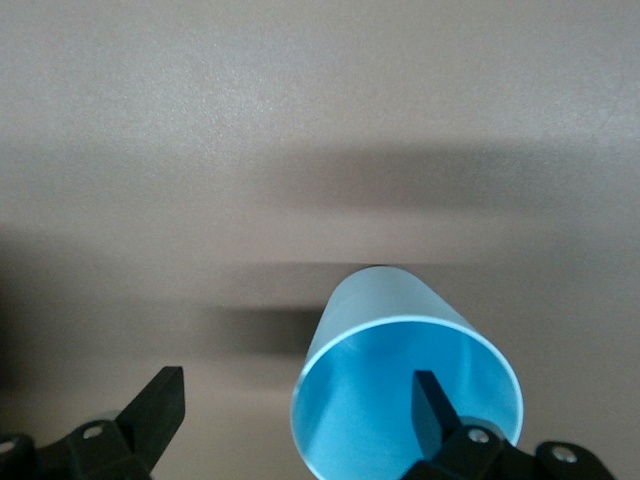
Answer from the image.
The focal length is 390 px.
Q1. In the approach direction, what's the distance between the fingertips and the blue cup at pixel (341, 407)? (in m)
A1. 0.008 m

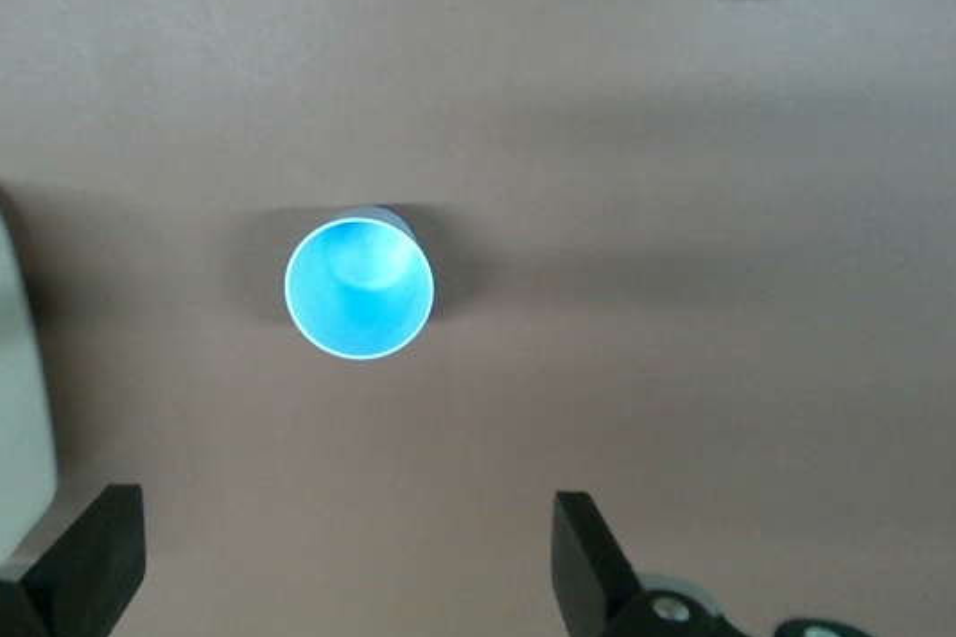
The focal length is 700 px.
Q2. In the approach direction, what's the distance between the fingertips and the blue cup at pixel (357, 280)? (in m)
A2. 0.281 m

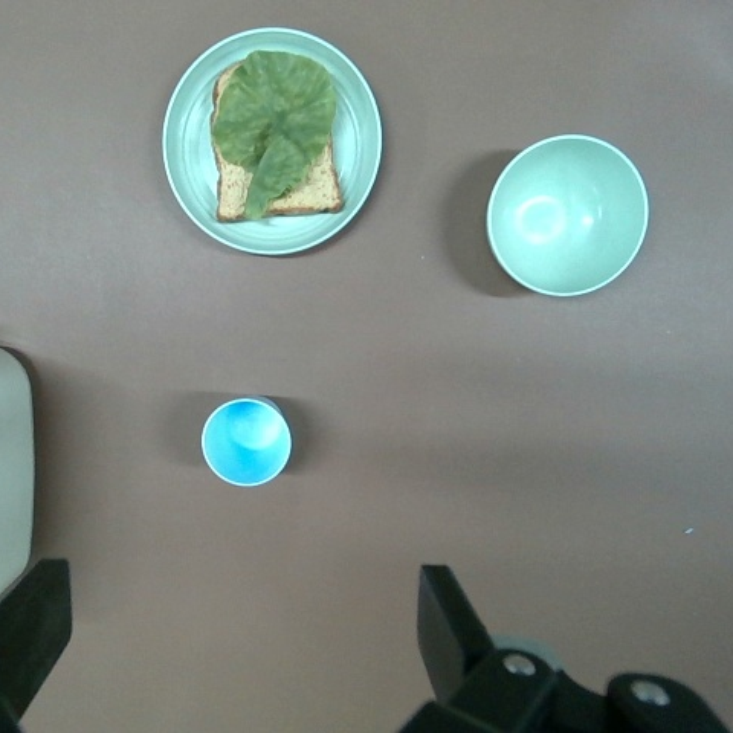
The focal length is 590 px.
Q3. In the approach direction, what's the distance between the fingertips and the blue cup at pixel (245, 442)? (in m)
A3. 0.425 m

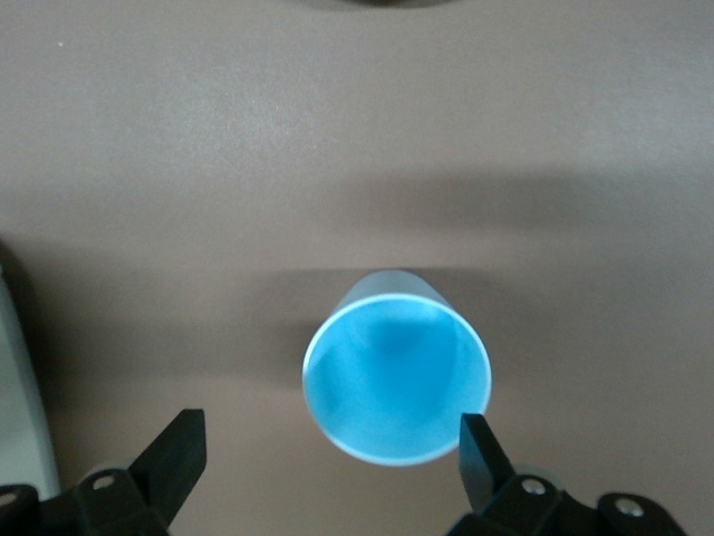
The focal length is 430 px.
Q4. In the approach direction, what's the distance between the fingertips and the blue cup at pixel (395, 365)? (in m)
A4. 0.091 m

